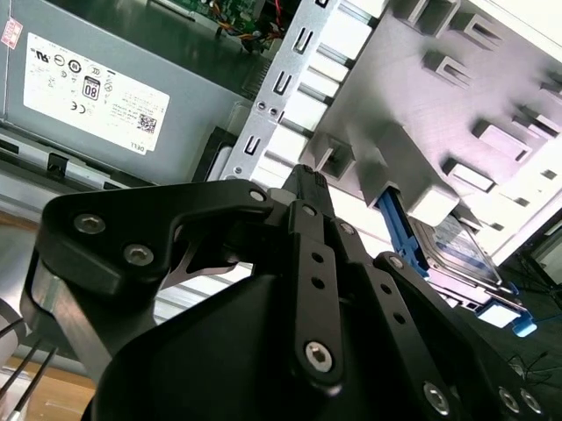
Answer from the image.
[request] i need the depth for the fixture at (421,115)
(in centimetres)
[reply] 34.7
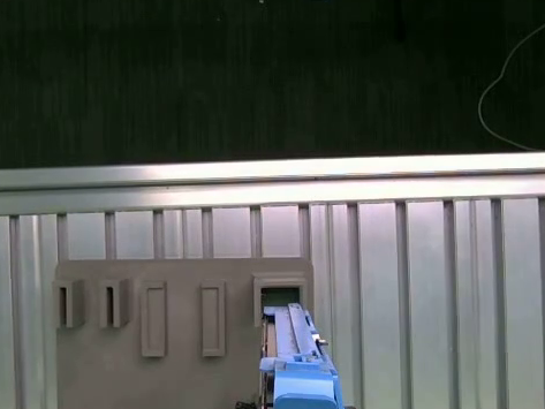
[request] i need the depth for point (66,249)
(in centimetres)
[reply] 37.0
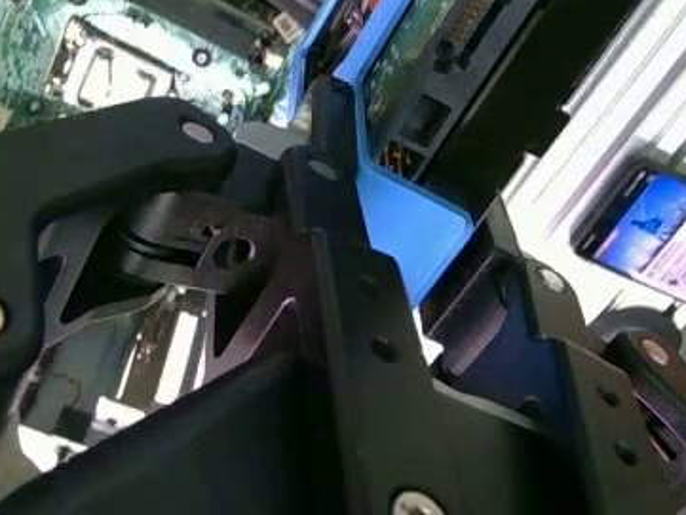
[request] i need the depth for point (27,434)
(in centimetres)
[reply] 36.6
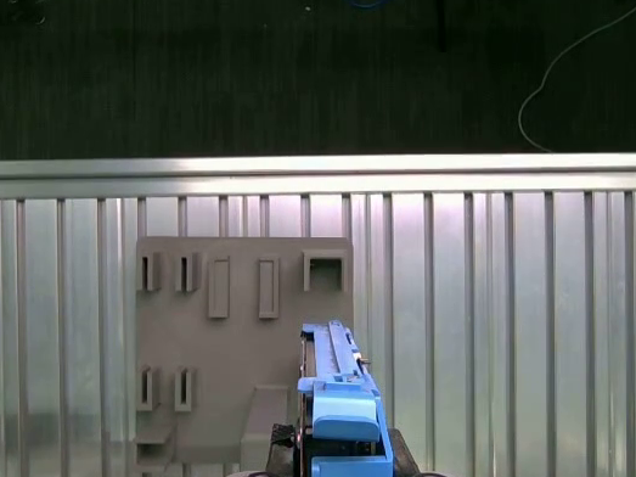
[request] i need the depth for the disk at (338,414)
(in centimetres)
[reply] 12.2
